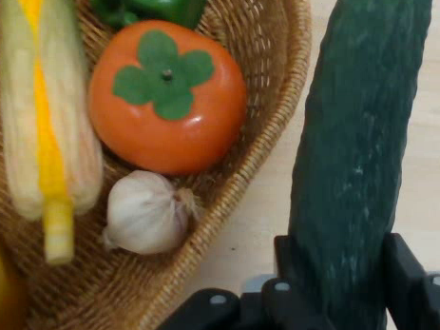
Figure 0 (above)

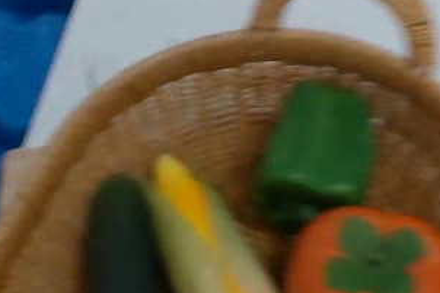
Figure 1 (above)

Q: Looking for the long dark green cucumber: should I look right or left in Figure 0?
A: right
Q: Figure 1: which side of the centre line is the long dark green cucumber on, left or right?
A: left
